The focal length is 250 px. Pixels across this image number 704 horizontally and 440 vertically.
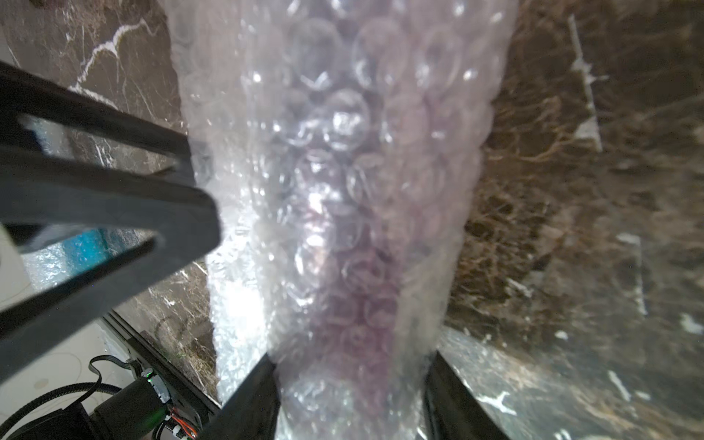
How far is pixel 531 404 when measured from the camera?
98 mm

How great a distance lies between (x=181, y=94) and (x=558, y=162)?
0.201 metres

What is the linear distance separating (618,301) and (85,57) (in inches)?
14.93

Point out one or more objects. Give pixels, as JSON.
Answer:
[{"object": "wine bottle", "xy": [354, 297]}]

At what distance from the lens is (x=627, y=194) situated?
69mm

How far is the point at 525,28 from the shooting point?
0.071m

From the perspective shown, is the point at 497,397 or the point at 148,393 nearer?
the point at 497,397

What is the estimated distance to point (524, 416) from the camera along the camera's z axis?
0.101 metres

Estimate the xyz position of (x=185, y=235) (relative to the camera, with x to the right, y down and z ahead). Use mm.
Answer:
(-47, 4, 70)

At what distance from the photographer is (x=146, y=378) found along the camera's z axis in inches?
13.08

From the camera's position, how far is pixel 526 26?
7.1cm

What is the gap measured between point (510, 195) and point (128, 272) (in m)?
0.117

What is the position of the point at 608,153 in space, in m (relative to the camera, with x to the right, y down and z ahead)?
(0.072, -0.017, 0.069)

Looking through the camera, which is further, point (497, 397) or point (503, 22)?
point (497, 397)

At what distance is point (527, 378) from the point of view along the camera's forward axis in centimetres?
9.6

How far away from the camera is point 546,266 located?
8.3 cm

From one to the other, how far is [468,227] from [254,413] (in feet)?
0.291

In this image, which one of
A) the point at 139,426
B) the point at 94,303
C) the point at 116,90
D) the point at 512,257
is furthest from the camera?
the point at 139,426
